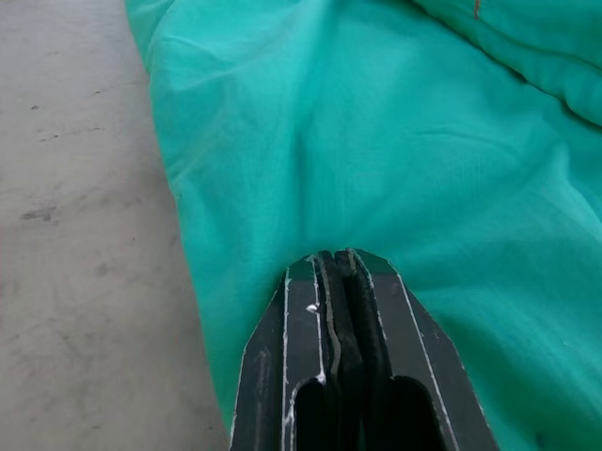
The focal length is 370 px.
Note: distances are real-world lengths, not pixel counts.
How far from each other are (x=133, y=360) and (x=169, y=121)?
0.073 m

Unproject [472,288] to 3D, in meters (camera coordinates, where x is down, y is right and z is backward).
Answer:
(0.016, 0.042, -0.089)

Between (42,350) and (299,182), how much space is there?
79mm

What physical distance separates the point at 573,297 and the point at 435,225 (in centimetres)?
3.5

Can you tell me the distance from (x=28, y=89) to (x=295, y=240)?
0.438 ft

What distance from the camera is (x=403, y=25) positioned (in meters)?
0.155

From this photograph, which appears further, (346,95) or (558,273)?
(346,95)

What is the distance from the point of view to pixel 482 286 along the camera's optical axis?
89 millimetres

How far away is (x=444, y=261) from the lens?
9.3 centimetres

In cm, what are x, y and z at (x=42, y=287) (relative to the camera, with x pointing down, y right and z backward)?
(1.8, -7.1, -10.0)

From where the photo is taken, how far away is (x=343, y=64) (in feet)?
0.436

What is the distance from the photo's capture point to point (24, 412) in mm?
82

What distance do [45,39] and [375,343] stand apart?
7.82 inches

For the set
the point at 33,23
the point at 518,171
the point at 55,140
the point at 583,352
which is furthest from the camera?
the point at 33,23

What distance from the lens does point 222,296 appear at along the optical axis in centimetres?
9.0

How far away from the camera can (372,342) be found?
63 millimetres

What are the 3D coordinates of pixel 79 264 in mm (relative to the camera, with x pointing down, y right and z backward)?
(12, -63, -104)

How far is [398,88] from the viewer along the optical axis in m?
0.128

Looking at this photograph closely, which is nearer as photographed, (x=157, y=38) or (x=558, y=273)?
(x=558, y=273)

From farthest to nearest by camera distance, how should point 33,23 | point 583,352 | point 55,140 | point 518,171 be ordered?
1. point 33,23
2. point 55,140
3. point 518,171
4. point 583,352

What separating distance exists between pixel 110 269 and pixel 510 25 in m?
0.162

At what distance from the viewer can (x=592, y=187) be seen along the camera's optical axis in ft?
0.349

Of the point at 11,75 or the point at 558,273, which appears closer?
the point at 558,273
